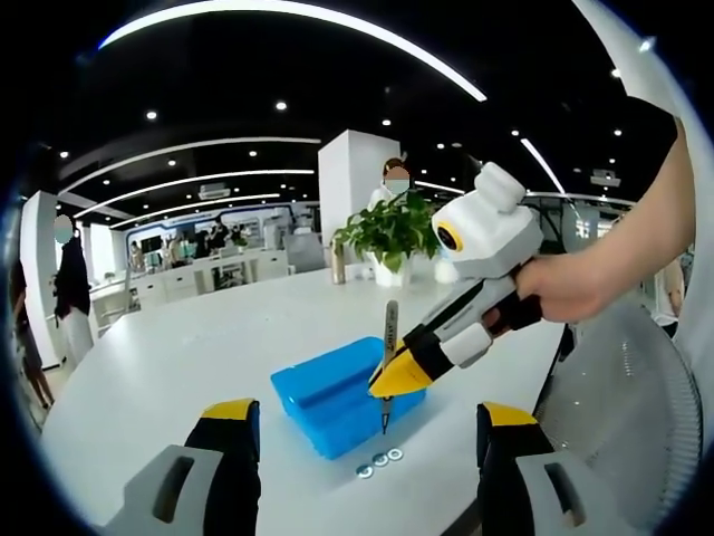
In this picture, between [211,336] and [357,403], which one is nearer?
[357,403]

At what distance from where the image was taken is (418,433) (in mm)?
226

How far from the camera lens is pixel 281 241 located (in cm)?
298.1

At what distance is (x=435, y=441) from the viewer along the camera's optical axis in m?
0.212

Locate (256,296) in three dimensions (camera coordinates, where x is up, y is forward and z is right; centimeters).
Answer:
(-2.3, 81.9, -43.6)

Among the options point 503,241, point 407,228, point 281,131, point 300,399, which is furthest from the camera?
point 281,131

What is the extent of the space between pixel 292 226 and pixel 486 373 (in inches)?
205.55

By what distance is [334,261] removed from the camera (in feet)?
3.003

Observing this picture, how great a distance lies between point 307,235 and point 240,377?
240.7cm

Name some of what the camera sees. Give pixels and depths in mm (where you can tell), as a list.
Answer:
- blue container (325,395): 293 mm
- white table (169,357)

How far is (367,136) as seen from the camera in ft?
8.437

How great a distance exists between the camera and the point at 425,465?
0.183m

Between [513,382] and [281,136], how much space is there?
12.428ft

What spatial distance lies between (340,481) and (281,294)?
2.425 ft

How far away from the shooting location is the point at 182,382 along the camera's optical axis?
0.963ft

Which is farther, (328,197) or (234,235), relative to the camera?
(234,235)

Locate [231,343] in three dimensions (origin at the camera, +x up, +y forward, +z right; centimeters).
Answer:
(-11.8, 45.1, -31.2)

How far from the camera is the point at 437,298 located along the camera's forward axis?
2.252 ft
